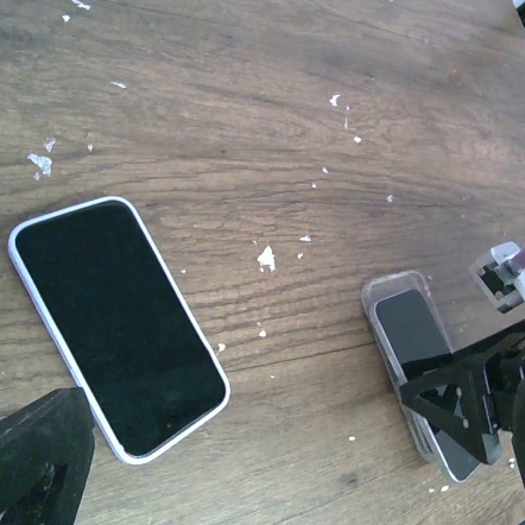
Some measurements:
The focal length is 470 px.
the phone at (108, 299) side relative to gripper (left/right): left
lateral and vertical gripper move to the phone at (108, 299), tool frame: left by 11 cm, down by 7 cm
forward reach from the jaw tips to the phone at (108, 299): 16 cm
